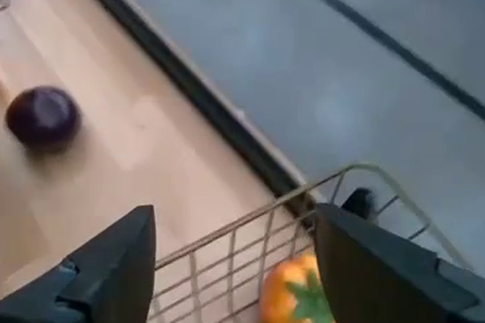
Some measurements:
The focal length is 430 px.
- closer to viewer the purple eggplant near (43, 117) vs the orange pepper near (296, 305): The orange pepper
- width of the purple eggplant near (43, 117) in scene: 0.065 m
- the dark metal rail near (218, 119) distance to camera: 0.436 m
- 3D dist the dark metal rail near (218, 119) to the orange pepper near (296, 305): 0.203 m
